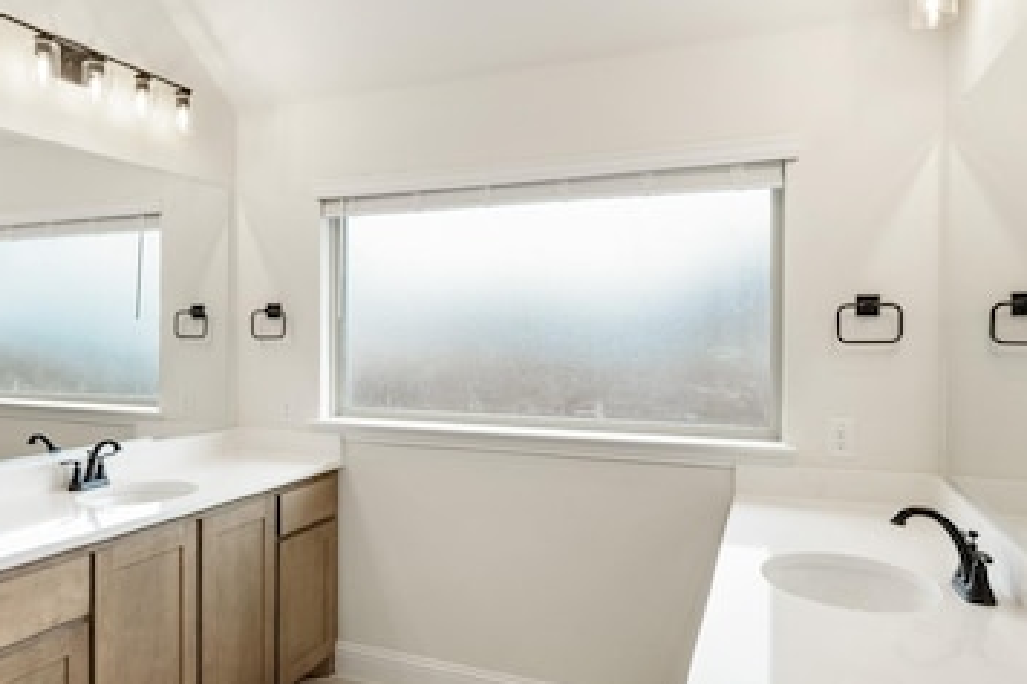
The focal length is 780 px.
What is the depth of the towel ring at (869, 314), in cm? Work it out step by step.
Edge pixels: (834, 320), (905, 320)
Physical size ≈ 22.7 cm
Apparent size = 905 − 834 = 71 px
Distance from the camera = focal length × physical size ÷ apparent size = 780 × 22.7 ÷ 71 = 249.4 cm
